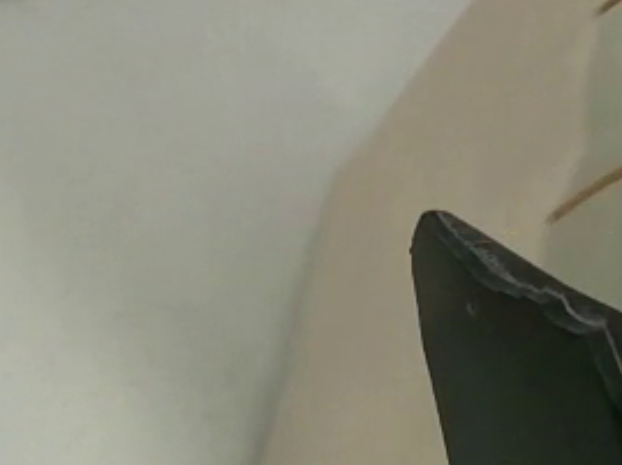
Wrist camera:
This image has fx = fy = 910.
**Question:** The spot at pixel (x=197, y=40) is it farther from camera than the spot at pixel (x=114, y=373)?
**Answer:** Yes.

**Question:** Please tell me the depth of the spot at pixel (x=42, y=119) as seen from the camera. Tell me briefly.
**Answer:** 55.7 cm.

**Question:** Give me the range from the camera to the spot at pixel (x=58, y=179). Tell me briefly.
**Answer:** Roughly 54.6 cm from the viewpoint.

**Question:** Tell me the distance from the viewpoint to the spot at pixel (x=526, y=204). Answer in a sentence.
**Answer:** It's about 28.1 cm away.

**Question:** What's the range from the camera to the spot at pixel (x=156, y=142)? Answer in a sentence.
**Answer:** It's roughly 57.2 cm from the lens.

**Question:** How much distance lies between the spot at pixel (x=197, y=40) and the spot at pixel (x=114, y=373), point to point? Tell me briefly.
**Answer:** Best guess: 23.2 cm.

